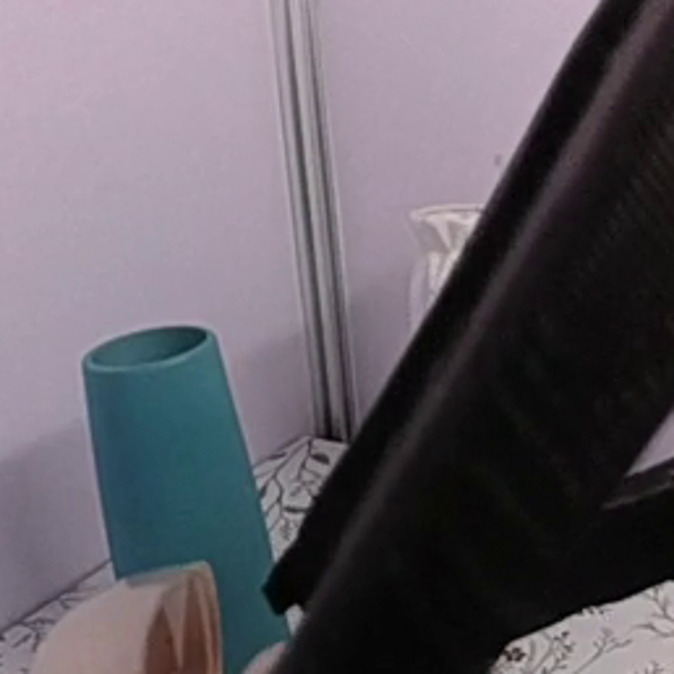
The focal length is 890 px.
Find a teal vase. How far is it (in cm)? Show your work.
Pixel: (171, 463)
Endpoints: (106, 529), (256, 492)
Span in pixels = √((256 - 106)² + (529 - 492)²) = 154 px
Physical span ≈ 8.3 cm
Distance from the camera = focal length · physical span / span in pixels = 890 · 8.3 / 154 = 48.0 cm
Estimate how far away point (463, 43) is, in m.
0.673
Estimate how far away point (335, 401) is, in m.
0.882
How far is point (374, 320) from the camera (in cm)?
83.7
